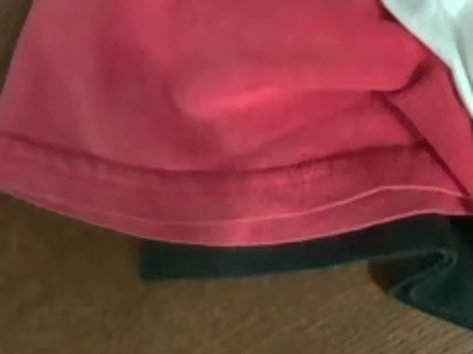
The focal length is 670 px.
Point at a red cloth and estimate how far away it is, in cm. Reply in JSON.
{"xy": [226, 98], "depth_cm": 19.1}
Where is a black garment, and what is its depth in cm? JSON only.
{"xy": [428, 253], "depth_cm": 19.3}
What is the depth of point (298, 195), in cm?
19.7
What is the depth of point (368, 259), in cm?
19.4
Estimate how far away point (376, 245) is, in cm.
19.2
